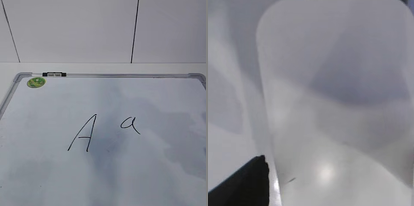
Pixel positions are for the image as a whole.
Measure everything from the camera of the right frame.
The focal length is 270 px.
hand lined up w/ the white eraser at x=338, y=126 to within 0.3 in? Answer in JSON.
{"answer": false}

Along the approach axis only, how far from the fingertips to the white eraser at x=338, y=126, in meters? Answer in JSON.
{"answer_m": 0.008}

